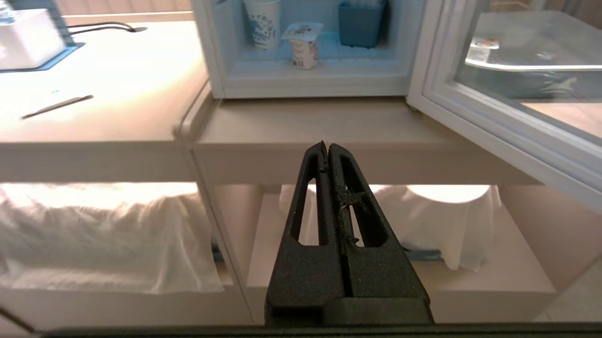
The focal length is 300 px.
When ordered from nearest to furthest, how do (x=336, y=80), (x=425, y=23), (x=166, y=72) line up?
1. (x=425, y=23)
2. (x=336, y=80)
3. (x=166, y=72)

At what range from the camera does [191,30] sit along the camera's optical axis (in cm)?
89.4

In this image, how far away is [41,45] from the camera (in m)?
0.741

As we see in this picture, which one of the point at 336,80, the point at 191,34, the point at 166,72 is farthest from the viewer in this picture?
the point at 191,34

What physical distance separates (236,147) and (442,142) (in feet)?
1.038

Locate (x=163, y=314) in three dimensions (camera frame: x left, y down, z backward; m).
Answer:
(0.429, 0.442, -0.935)

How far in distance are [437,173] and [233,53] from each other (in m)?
0.413

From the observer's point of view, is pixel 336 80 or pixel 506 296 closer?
pixel 336 80

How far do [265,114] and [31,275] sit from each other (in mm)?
869

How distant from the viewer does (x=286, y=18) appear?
25.20 inches

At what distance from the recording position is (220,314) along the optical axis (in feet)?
3.067

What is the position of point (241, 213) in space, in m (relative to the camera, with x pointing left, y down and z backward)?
(0.155, 0.107, -0.765)

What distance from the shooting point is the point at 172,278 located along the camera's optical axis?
821 millimetres

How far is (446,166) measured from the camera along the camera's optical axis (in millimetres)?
497

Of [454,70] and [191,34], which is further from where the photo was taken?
[191,34]

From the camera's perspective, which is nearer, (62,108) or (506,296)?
(62,108)

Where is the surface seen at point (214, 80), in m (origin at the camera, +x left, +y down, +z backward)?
(0.154, -0.158, -0.532)

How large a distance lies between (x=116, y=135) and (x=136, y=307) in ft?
2.113

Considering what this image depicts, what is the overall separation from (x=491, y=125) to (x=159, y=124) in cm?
50.4

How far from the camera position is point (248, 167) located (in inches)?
20.21

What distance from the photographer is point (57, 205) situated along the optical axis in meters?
0.821

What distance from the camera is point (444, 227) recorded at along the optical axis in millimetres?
727

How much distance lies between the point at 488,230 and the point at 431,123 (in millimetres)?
424
